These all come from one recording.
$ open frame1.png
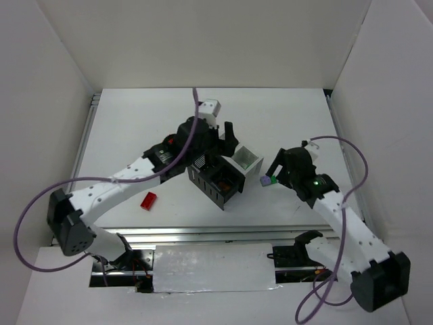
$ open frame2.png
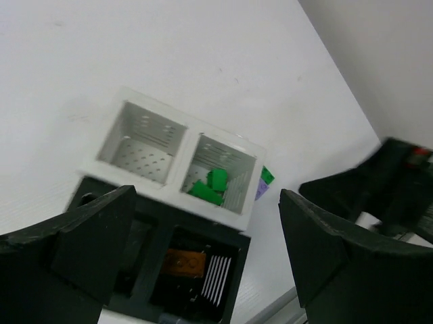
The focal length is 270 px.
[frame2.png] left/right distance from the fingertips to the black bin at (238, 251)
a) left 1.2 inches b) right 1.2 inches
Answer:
b
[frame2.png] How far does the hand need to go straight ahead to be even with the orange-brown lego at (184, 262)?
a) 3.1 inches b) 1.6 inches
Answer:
b
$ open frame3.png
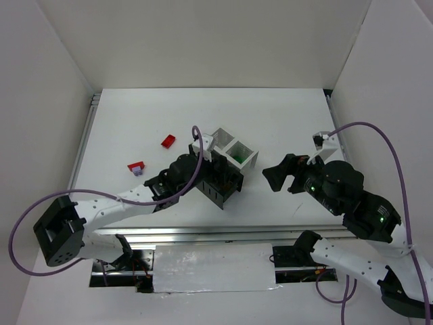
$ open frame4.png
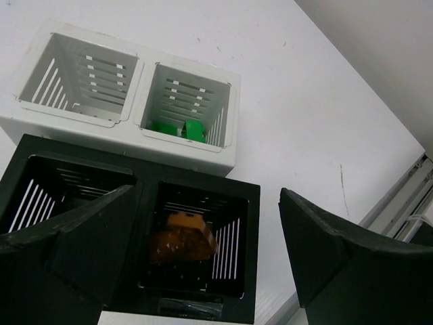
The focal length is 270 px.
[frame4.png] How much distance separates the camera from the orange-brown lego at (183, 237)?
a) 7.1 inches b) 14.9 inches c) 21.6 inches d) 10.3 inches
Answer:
d
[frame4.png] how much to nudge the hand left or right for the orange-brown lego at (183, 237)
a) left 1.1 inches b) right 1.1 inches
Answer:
a
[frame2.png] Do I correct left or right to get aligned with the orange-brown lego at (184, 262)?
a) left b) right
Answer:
a
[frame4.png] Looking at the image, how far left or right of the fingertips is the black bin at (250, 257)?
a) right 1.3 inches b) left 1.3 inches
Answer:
a
